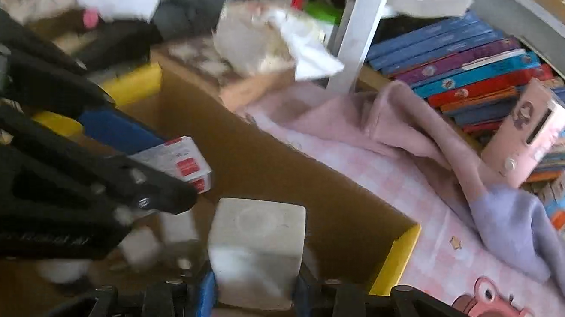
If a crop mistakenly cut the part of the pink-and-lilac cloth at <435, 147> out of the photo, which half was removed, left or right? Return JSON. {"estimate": "right"}
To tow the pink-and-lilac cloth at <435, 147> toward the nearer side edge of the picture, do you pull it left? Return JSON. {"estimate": "no"}
